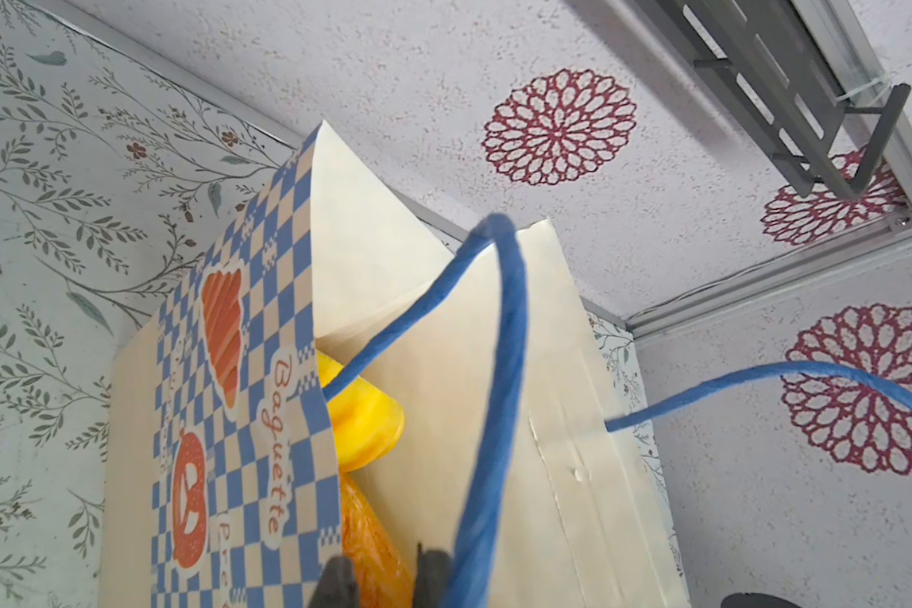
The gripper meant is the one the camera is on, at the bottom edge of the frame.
Moving straight along its axis, the tool tip reaches the level of the orange pastry at (x=384, y=575) after 0.131 meters.
